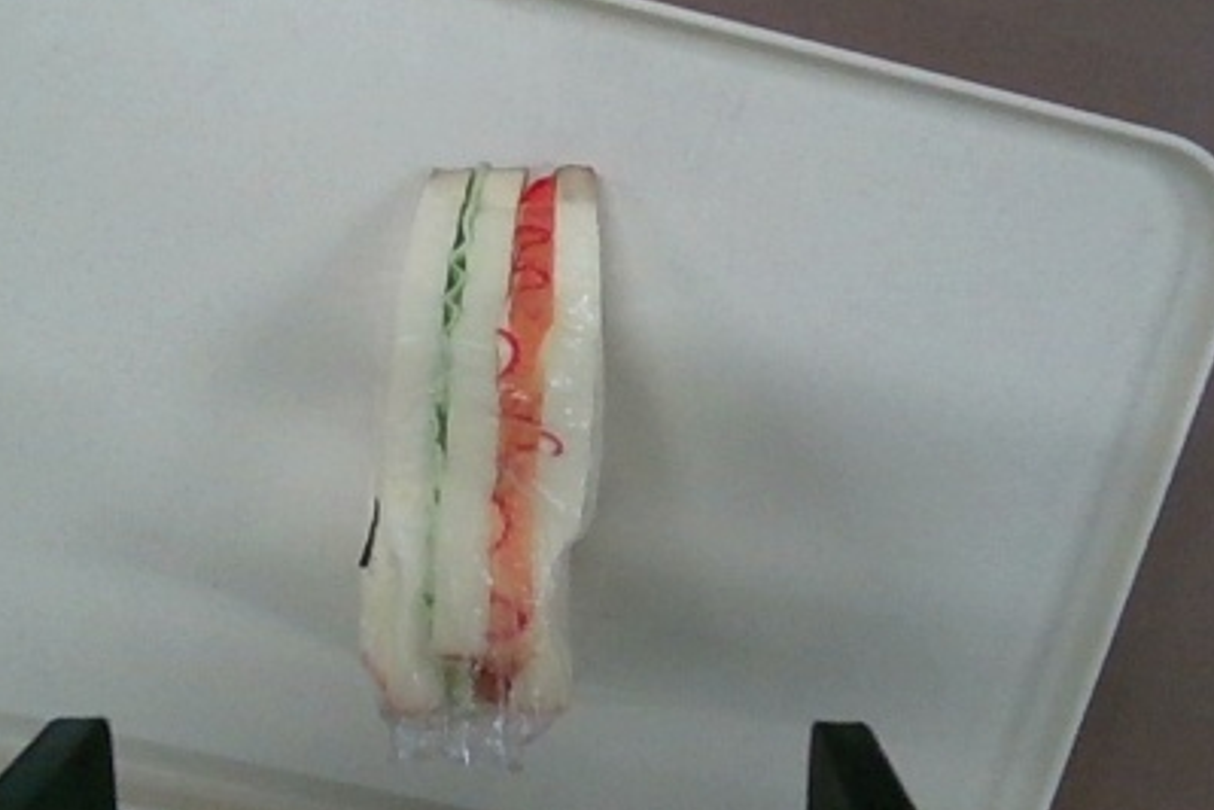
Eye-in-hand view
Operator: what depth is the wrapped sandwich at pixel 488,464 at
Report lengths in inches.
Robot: 10.4
